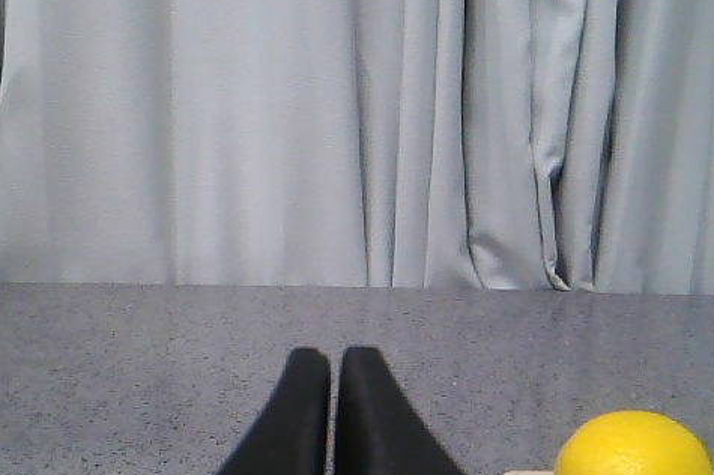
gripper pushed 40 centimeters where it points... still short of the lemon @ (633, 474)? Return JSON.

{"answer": false}

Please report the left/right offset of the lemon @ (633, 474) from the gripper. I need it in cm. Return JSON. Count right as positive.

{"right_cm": 14.0}

